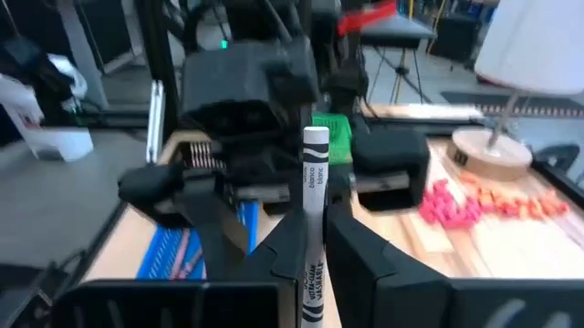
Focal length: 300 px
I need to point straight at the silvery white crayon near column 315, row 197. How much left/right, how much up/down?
0.00 m to the left, 0.01 m up

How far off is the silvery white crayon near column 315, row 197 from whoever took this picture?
0.10 m

